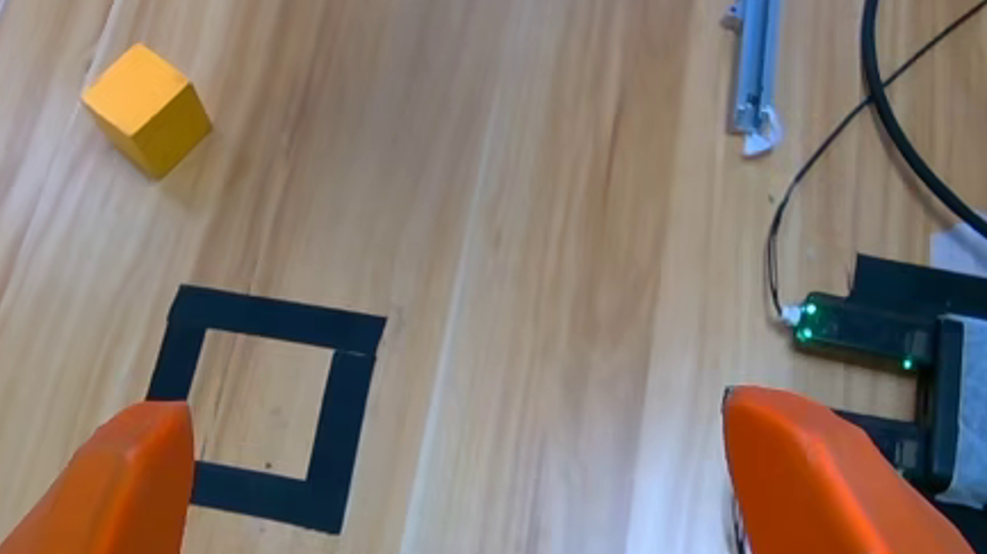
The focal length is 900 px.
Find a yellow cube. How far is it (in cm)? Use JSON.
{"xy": [144, 106], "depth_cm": 41.8}
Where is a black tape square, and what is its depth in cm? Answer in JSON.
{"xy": [311, 504], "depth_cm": 38.9}
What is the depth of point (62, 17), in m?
0.493
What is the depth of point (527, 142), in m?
0.436
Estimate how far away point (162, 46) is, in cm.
47.9
